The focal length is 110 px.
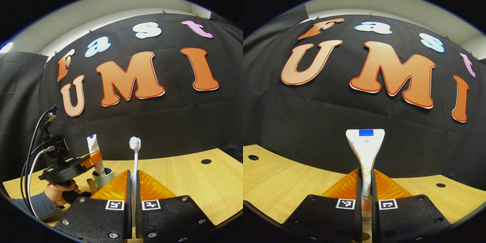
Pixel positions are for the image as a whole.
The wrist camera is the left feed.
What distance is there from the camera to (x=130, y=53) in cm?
51.9

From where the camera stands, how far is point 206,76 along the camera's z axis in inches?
14.35

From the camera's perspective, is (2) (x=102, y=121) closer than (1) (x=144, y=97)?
No

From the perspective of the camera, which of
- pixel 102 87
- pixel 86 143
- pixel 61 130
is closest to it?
pixel 102 87

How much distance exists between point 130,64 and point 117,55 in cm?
13.7

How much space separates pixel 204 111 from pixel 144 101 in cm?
32.0

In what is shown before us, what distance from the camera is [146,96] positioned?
20.67 inches

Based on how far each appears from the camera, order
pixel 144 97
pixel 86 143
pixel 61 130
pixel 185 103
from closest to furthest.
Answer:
1. pixel 185 103
2. pixel 144 97
3. pixel 86 143
4. pixel 61 130

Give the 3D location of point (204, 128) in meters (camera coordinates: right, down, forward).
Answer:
(0.422, 0.038, 0.433)

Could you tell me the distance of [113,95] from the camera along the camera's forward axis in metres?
0.60

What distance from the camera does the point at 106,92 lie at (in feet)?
2.02

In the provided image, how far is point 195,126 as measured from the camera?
1.489 feet

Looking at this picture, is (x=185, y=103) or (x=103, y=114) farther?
(x=103, y=114)

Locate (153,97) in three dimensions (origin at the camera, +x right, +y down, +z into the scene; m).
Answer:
(0.156, -0.139, 0.513)

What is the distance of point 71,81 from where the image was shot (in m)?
0.74

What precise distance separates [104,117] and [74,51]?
77.2 cm

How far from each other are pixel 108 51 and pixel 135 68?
27.5cm

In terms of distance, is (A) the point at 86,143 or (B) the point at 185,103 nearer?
(B) the point at 185,103

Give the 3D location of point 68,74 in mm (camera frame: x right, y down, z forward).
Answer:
(-451, -446, 751)

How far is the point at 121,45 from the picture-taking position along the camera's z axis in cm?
53.4

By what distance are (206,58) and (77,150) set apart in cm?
114.8

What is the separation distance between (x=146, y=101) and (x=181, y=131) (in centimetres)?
24.8

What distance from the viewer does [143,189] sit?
89mm
